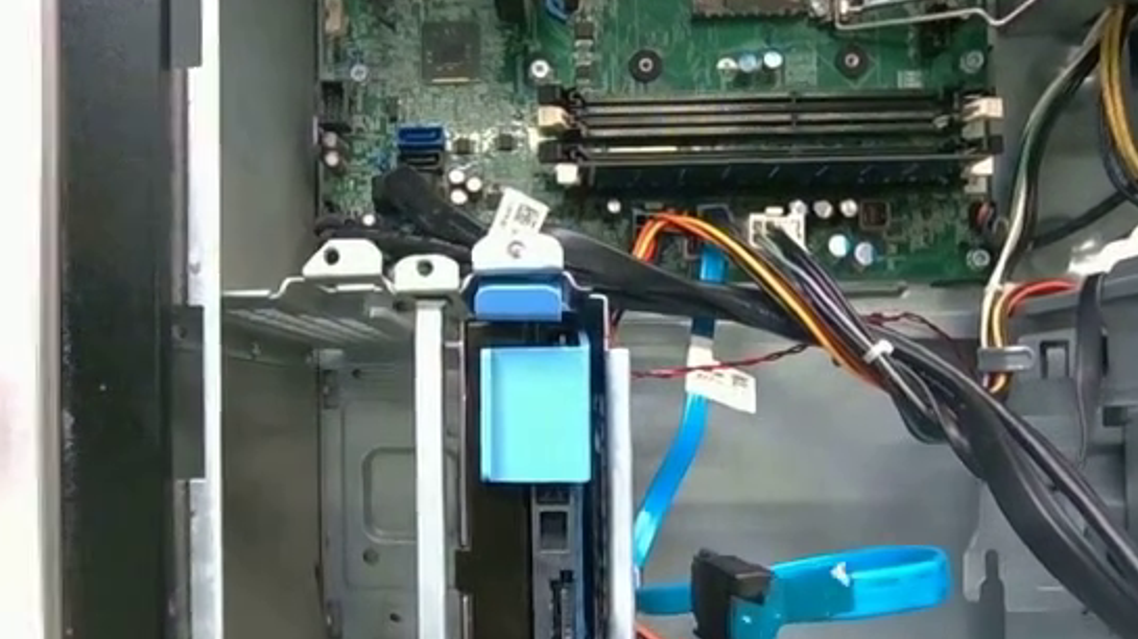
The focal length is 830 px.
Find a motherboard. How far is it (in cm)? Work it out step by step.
Position in the image: (759, 3)
Edges: (322, 79), (986, 79)
Apparent size = 986 - 322 = 664 px
True size ~ 24.1 cm
Depth = focal length * true size / apparent size = 830 * 24.1 / 664 = 30.1 cm
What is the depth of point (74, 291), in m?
0.145
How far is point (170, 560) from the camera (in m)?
0.147
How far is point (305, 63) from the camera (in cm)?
29.1
